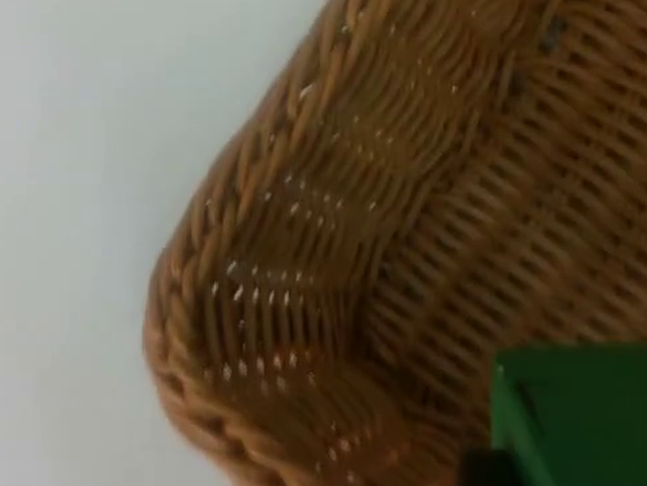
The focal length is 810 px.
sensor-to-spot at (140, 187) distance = 27.6 centimeters
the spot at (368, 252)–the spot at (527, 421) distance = 13.4 centimeters
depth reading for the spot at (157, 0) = 28.7 centimeters
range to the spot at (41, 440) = 26.9 centimeters
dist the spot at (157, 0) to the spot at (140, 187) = 6.5 centimeters
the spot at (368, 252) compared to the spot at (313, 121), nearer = the spot at (313, 121)
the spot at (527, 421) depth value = 10.3 centimeters
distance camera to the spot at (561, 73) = 23.4 centimeters
